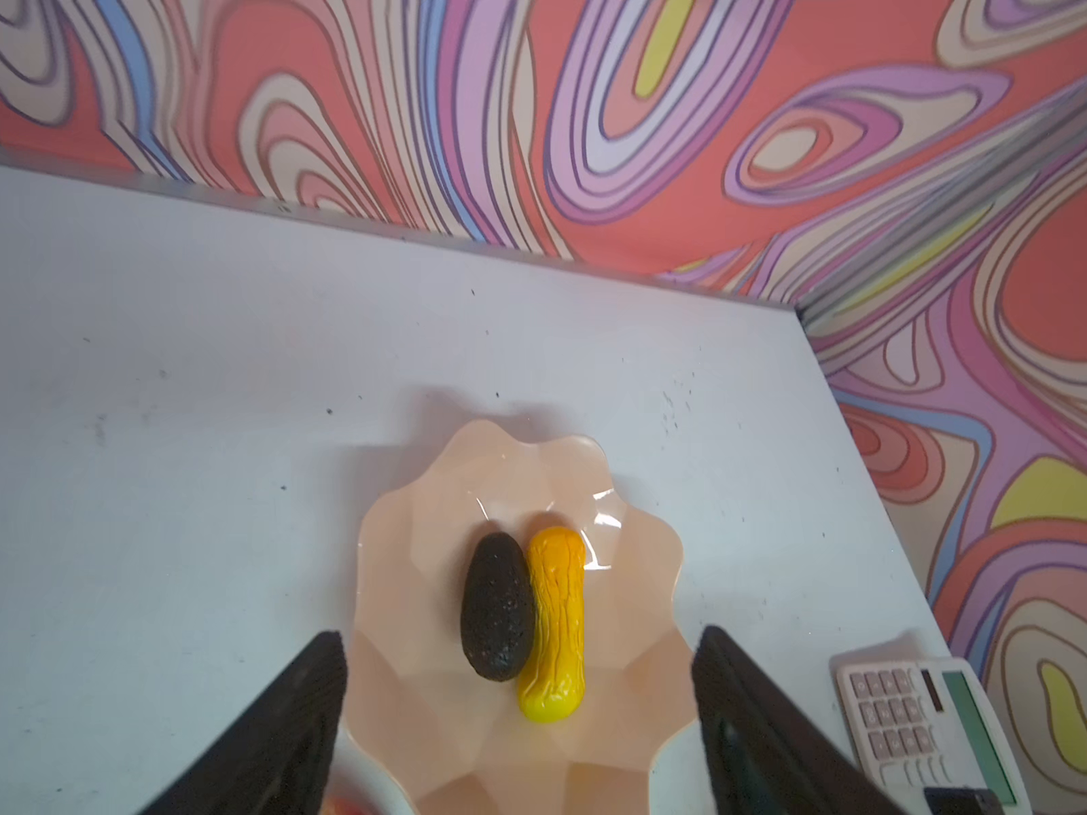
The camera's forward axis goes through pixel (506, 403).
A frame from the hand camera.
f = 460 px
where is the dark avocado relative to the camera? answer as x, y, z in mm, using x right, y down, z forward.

(-10, 131, 289)

